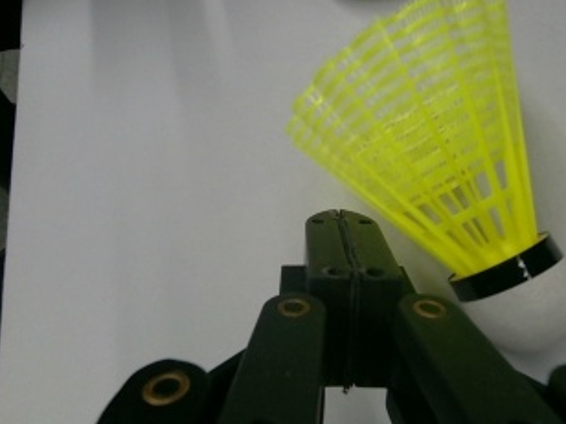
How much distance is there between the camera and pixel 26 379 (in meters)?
0.145

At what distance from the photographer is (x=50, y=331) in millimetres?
150

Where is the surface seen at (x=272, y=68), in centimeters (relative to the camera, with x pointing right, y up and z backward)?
(-0.4, 6.1, -17.0)

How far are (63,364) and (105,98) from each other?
0.393ft

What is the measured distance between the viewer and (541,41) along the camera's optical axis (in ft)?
0.452

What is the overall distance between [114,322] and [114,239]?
3.2 centimetres

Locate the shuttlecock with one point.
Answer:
[445,177]

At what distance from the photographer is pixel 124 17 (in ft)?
0.704

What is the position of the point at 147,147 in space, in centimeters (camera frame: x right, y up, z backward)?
(-5.7, 2.7, -17.3)

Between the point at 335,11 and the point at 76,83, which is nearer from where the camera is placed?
the point at 335,11

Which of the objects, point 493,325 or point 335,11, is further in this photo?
point 335,11

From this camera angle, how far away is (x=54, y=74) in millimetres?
212

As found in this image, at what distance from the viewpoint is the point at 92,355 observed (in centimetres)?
14.1

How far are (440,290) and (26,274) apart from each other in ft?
0.516

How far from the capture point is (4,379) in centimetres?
14.7

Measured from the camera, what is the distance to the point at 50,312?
0.153 meters

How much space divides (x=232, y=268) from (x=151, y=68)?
11.3cm

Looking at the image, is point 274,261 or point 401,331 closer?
point 401,331
